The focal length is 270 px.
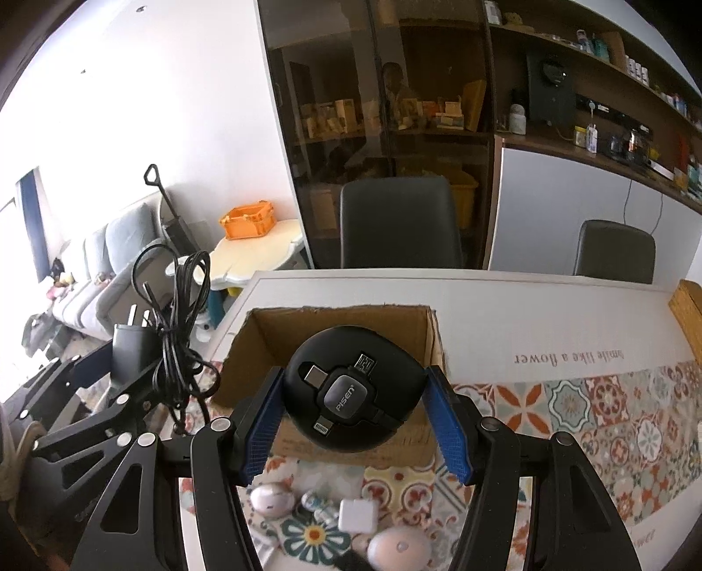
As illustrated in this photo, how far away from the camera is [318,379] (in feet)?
0.318

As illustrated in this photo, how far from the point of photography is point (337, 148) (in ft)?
3.331

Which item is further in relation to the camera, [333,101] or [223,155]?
[223,155]

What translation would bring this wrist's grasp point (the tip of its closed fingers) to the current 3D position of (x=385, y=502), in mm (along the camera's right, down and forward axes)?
(36, 213, 140)

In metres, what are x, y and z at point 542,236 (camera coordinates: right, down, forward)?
(0.762, -0.268, 0.884)

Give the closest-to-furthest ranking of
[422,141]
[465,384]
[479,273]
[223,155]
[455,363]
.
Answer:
1. [465,384]
2. [455,363]
3. [479,273]
4. [422,141]
5. [223,155]

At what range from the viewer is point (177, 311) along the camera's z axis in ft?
0.403

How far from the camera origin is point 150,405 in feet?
0.310

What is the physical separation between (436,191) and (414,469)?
0.781 metres

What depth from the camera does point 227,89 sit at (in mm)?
1057

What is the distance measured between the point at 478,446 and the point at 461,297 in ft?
1.642

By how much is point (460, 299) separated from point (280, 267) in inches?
34.65

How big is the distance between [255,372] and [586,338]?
596 mm

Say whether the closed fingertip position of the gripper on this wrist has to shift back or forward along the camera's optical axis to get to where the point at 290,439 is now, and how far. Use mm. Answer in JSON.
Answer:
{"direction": "forward", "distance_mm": 119}

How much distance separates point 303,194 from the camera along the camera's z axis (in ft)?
3.759

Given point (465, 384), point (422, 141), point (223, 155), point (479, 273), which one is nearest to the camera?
point (465, 384)

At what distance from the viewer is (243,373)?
12.36 inches

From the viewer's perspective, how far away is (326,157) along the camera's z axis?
1.049 metres

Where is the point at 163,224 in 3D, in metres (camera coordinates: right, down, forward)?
(-1.372, -0.559, 1.521)

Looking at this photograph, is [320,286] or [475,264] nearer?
[320,286]

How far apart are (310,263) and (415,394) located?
4.295 feet

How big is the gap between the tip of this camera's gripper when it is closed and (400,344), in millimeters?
232

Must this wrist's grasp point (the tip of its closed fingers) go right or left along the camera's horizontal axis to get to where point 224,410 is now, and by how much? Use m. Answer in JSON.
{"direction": "left", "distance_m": 0.133}

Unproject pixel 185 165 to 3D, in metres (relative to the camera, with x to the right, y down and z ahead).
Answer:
(-1.154, -0.930, 1.397)

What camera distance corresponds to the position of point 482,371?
0.393m

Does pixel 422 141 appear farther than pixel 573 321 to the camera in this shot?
Yes

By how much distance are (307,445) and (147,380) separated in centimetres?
19.7
